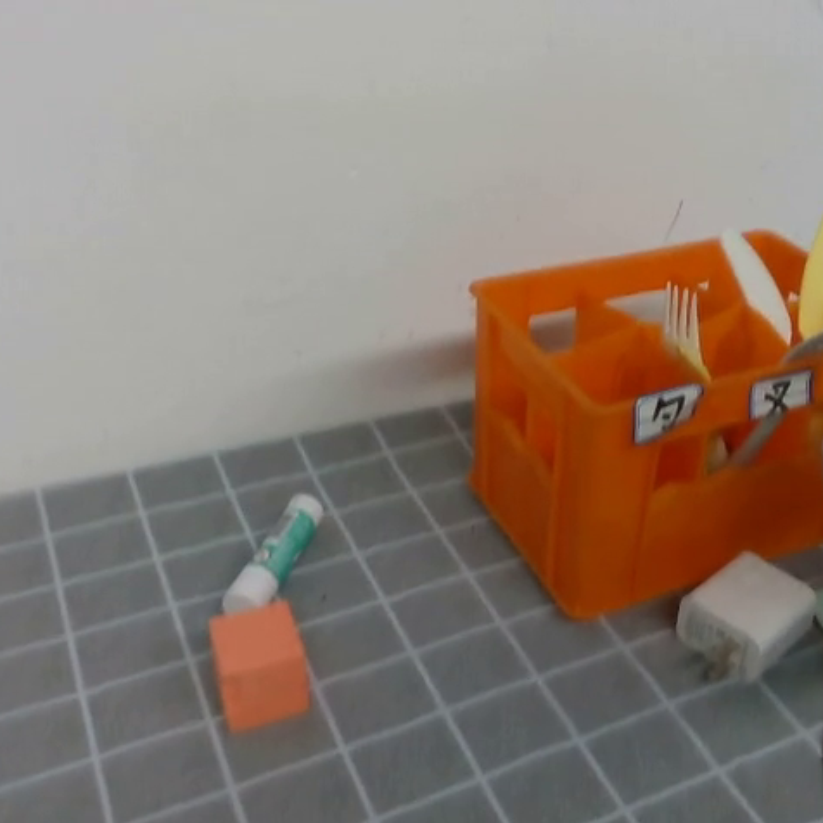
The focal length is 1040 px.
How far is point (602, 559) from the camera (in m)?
0.52
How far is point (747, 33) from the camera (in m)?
0.66
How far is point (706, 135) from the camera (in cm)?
68.4
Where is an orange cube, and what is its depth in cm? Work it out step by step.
Position in the image: (258, 644)
Opposite edges: (248, 611), (272, 721)
Size in the image = √((272 - 248)² + (721 - 611)²) = 113 px
Actual size ≈ 5.1 cm
Distance = focal length · actual size / size in the image = 1040 · 5.1 / 113 = 46.9 cm
